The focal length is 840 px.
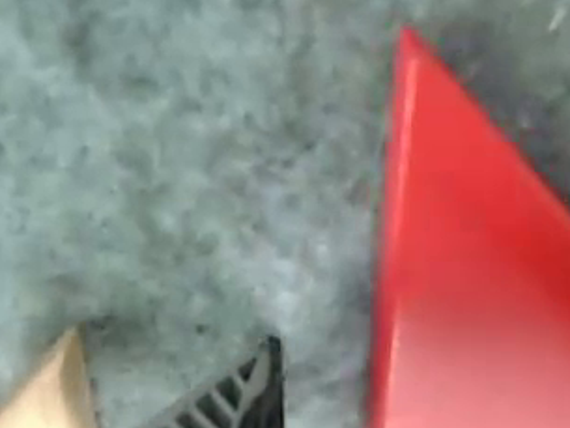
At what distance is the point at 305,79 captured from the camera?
0.102m

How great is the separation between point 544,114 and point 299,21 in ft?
0.106

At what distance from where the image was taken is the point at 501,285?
0.336 ft

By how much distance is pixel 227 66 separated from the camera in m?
0.101

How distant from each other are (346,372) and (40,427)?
4.1 centimetres

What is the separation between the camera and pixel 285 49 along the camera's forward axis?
10.1 centimetres

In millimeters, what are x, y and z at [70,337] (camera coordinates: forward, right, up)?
(110, -27, -16)

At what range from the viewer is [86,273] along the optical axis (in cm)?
11.3

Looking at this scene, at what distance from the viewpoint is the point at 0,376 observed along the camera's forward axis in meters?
0.119

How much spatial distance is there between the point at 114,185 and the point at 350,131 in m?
0.030

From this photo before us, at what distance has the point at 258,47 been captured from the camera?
0.101 m

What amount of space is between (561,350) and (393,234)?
0.093 feet

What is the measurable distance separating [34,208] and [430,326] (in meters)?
0.052

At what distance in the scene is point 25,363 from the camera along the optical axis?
11.8 centimetres

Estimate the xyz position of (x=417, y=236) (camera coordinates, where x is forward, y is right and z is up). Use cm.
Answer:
(10.0, 1.6, -0.3)

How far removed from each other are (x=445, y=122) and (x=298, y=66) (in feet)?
0.063

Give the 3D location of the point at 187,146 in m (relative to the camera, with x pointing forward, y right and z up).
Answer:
(0.105, -0.012, 0.008)

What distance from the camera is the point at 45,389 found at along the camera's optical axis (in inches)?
4.28
